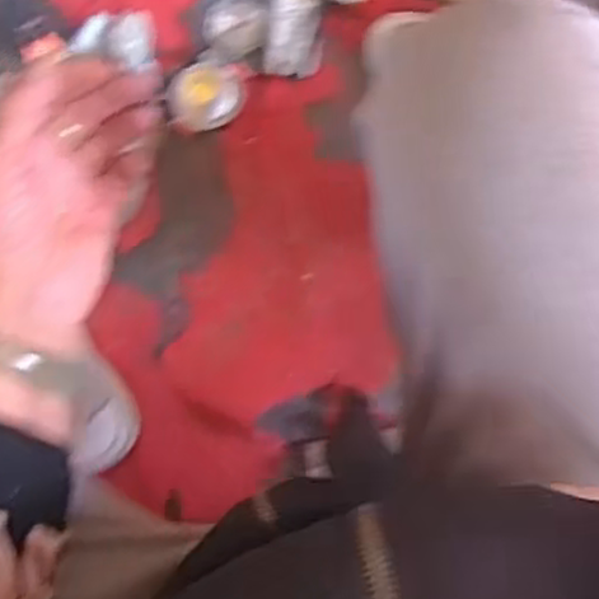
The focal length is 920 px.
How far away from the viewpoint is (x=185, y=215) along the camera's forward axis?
83.5cm

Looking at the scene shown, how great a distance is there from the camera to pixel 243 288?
835 millimetres

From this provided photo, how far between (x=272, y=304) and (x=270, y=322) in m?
0.02

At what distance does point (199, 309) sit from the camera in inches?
33.12

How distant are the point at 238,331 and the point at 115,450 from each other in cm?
14.4

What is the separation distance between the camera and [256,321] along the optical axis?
2.733 ft

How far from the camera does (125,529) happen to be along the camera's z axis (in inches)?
18.44

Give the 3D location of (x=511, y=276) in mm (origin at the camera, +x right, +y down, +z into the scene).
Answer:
(80, -9, 348)

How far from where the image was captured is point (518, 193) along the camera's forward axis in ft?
1.12

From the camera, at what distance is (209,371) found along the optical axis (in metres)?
0.84

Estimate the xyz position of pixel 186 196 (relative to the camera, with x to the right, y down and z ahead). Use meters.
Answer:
(-0.102, -0.094, 0.832)

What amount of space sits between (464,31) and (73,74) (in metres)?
0.17

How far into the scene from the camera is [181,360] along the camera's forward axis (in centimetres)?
84.2

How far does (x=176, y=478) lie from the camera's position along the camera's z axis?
836mm

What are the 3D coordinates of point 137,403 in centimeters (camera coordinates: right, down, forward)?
(-14.1, 8.8, 84.2)
